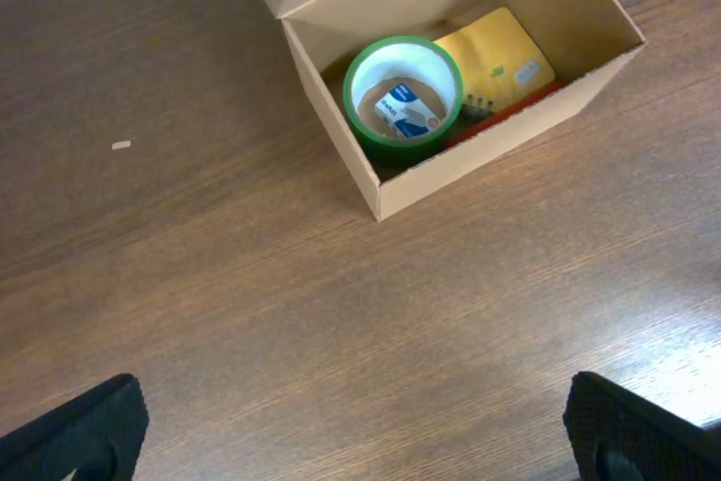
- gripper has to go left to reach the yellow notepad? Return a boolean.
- False
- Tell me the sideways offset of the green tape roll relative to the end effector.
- Right 0.039 metres.
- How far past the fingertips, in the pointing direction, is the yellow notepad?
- 0.324 metres.
